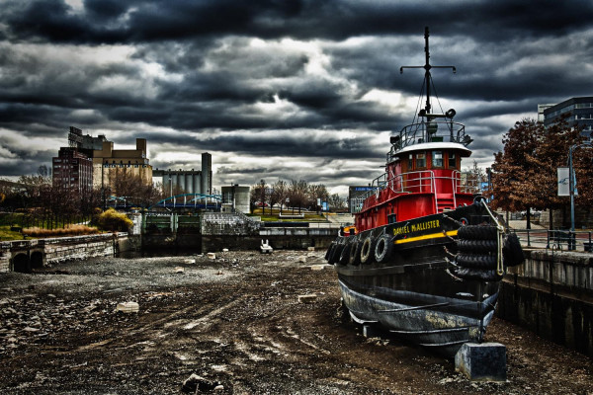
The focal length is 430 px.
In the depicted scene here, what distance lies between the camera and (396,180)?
1312 cm

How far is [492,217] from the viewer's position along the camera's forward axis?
8250mm

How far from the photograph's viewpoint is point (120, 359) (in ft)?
31.7

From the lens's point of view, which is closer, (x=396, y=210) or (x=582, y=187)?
(x=396, y=210)

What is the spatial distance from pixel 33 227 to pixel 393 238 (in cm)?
3310

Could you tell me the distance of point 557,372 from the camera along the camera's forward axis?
30.7ft

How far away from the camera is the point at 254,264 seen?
109 feet

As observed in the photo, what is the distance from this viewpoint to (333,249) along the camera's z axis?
16.4 meters

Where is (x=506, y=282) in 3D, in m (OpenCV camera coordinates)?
(6.97, 2.84, 14.39)

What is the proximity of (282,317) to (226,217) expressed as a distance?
32.9 m

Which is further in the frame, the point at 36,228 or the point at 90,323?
the point at 36,228

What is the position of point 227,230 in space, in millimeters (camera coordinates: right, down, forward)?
(-7303, 3520, 46125)

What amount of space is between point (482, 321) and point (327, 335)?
4725 mm

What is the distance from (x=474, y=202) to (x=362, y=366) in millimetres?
4168

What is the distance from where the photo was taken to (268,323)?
531 inches

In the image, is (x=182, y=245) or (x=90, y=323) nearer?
(x=90, y=323)

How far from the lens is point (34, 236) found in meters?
30.6

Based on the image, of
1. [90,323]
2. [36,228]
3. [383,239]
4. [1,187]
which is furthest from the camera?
[1,187]

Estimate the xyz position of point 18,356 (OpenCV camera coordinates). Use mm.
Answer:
(-6348, 3642, 9898)

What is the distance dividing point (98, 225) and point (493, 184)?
3737cm

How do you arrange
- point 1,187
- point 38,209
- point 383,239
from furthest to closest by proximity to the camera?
point 1,187 > point 38,209 > point 383,239

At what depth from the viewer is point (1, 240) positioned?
25.6 meters

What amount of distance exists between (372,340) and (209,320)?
551 centimetres
